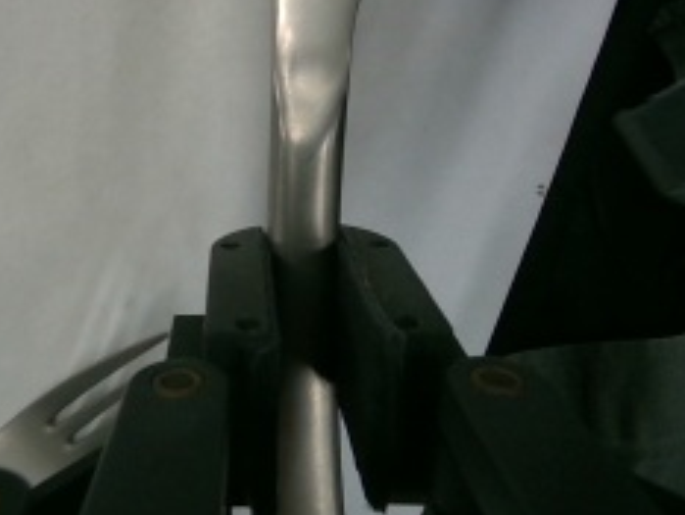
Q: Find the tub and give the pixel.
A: Not in the image.
Q: Find the distance between the point at column 213, row 172 and the camera. (in millimetres) A rough figure will do. Spell it out.
A: One hundred forty millimetres.
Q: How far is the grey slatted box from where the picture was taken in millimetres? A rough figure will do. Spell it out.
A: No grey slatted box visible.
